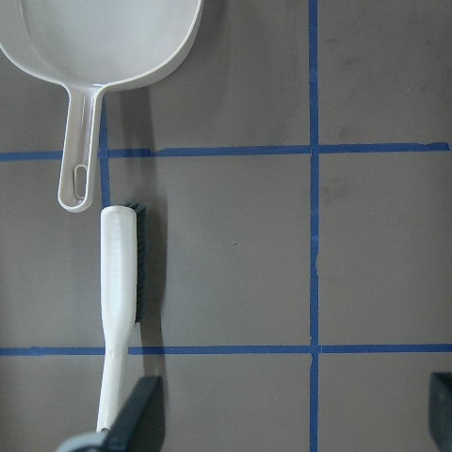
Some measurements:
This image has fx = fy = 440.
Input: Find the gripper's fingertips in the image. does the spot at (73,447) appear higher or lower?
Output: In the image, the spot at (73,447) appears lower than the gripper's fingertips.
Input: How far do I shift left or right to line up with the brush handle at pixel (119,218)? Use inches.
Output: 6.4 inches to the left, approximately.
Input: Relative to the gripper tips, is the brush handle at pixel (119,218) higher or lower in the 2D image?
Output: In the 2D image, the brush handle at pixel (119,218) appears higher than the gripper tips.
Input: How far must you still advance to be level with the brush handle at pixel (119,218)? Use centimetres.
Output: 30.5 centimetres or so.
